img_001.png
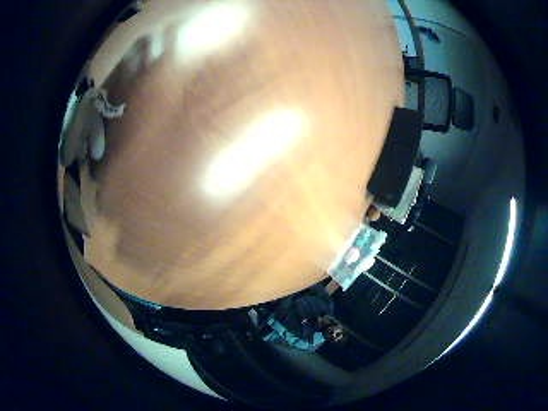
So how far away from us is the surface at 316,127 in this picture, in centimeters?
About 16.3 cm.
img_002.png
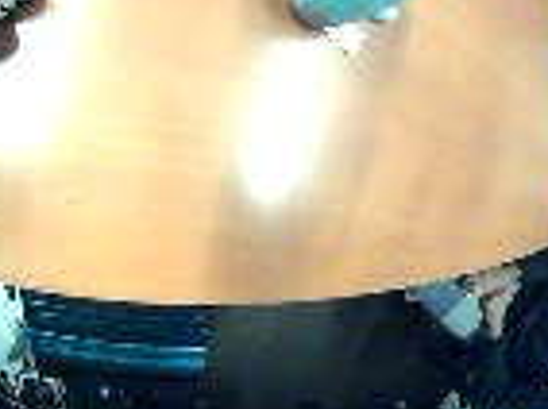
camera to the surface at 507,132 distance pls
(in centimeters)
About 37.7 cm.
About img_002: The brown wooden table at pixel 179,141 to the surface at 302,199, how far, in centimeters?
About 13.0 cm.
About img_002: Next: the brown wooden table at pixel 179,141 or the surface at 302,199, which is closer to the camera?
The brown wooden table at pixel 179,141.
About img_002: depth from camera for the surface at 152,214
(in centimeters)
About 24.2 cm.
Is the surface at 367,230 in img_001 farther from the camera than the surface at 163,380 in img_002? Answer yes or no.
Yes.
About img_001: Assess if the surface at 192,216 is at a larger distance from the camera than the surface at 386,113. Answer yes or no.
No.
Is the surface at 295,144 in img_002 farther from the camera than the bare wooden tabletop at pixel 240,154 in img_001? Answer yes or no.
Yes.
